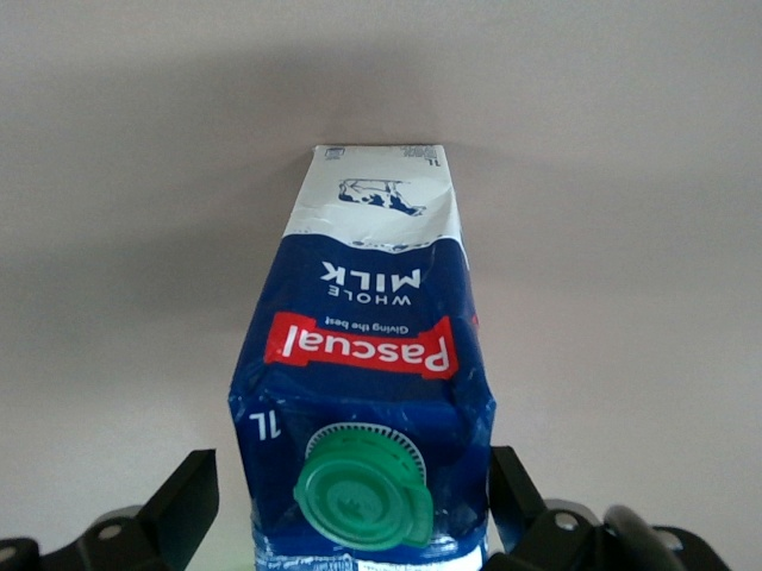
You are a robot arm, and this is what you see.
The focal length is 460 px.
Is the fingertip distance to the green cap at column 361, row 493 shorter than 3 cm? no
